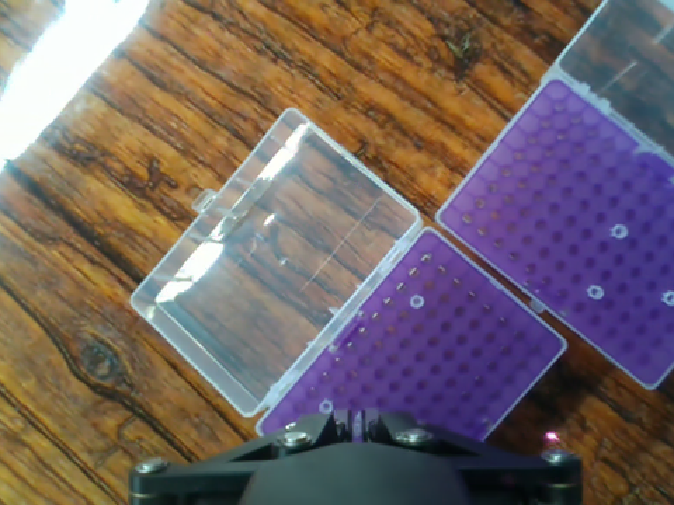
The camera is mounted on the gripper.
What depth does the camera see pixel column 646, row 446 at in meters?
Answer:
0.318 m
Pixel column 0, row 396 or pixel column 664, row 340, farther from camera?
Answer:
Pixel column 0, row 396
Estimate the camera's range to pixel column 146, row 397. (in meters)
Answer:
0.343 m
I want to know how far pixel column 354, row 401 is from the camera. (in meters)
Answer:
0.288 m
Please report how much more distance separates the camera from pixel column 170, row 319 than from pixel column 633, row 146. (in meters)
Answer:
0.060 m
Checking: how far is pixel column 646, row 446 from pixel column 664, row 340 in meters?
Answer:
0.078 m
